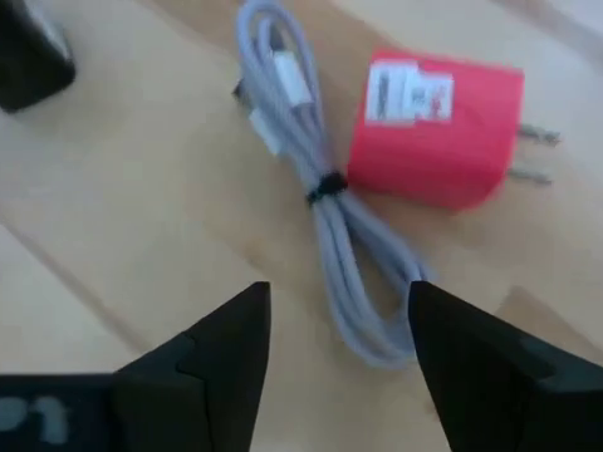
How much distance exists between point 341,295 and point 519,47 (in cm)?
10.3

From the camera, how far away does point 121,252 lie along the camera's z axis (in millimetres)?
133

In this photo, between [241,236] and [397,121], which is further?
[241,236]

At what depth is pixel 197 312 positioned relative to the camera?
0.13 metres

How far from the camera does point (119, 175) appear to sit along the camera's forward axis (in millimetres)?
138

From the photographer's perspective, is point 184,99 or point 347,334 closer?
point 347,334

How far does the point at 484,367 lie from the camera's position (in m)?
0.07

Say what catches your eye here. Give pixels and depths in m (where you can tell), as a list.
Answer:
- pink-red wall charger [442,112]: 0.095 m
- coiled lavender cable [323,206]

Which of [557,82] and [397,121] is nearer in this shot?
[397,121]

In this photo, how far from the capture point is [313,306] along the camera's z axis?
0.12 m

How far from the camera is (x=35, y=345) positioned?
129 mm

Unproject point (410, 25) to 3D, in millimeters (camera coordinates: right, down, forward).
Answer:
(38, -69, 140)

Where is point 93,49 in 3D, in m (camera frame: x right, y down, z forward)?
(-0.076, -0.065, 0.149)

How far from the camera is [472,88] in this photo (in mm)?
97

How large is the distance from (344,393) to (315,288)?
0.104 ft

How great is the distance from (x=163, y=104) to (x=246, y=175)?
40mm

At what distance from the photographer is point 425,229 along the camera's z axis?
0.13 meters

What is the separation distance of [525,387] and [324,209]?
7.2 cm
